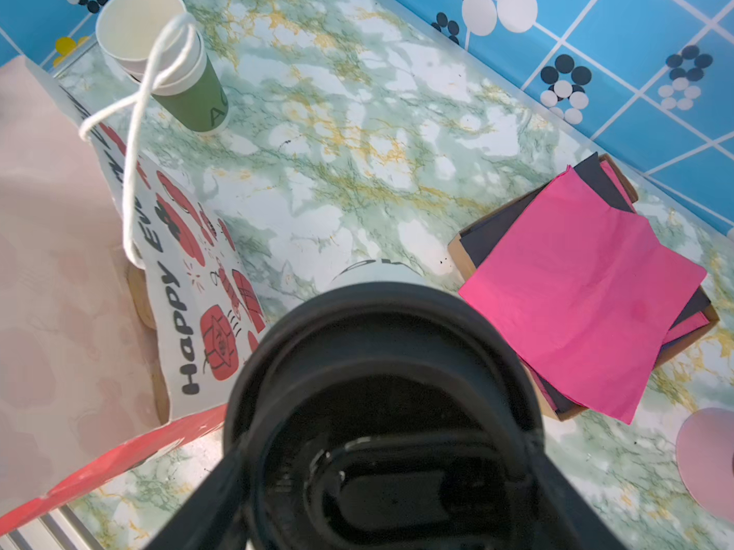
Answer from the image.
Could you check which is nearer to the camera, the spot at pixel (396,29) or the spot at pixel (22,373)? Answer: The spot at pixel (22,373)
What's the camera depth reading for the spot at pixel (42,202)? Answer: Approx. 28.1 centimeters
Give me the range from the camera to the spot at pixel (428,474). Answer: Approx. 8.3 centimeters
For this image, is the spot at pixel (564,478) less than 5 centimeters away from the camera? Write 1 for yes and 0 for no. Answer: 0
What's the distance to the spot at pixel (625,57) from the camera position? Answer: Approx. 37.3 centimeters
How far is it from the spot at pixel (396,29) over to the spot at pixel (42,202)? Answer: Approx. 46.9 centimeters
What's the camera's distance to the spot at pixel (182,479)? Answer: Approx. 39.9 centimeters
